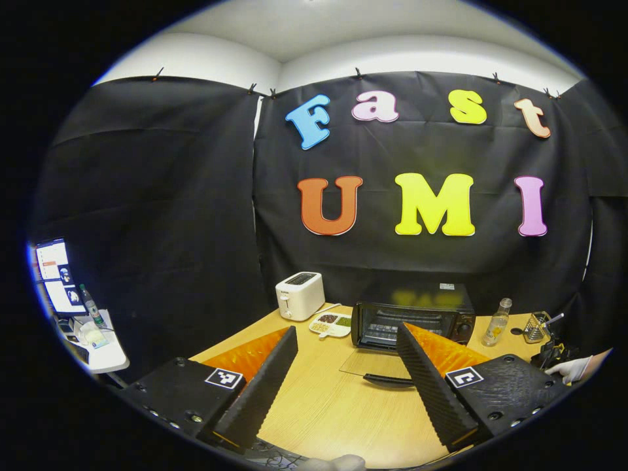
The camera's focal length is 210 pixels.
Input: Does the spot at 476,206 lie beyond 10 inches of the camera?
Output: yes
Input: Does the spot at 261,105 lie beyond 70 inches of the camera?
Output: no
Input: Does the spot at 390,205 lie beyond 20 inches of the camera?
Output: yes
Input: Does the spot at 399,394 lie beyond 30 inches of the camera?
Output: no
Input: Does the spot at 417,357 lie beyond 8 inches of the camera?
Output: no
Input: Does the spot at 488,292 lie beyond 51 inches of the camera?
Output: no
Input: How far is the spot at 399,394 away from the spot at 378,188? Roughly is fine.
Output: about 33 inches
